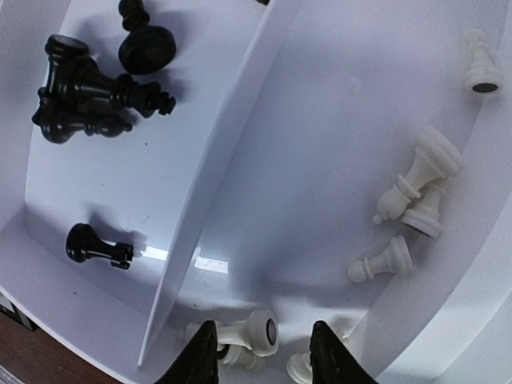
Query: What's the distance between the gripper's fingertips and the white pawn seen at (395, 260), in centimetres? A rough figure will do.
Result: The gap is 6 cm.
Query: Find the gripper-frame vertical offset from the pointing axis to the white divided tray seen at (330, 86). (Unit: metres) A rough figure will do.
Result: Move the gripper 0.08 m up.
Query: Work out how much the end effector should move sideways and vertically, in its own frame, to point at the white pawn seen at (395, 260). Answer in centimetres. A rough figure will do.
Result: It's 5 cm right and 3 cm up.
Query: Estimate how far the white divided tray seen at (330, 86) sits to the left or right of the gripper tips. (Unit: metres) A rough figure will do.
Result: Roughly 0.02 m right.
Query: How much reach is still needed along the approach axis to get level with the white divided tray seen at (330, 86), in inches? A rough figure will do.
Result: Close to 1 in.
